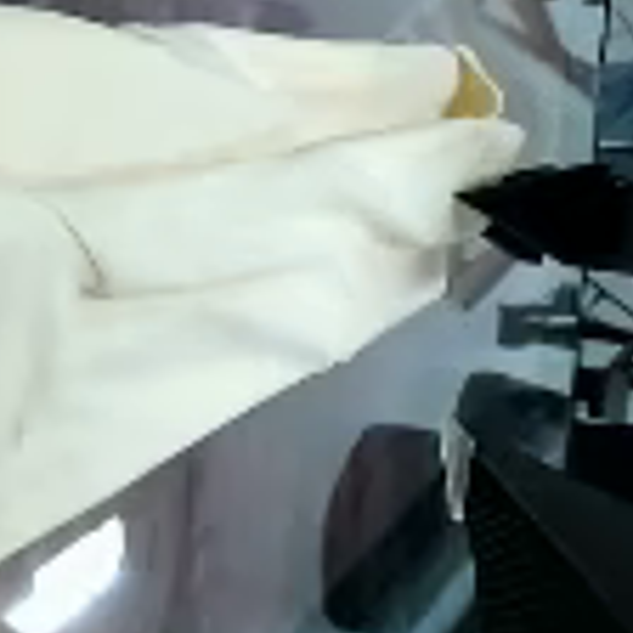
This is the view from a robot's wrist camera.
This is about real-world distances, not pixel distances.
the point at 449,291 distance from the point at 568,144 - 275 mm.
the point at 573,14 depth - 1080 mm.
direct distance the point at 257,64–the point at 59,624 - 239 mm.
depth of the point at 568,144 - 1121 mm.
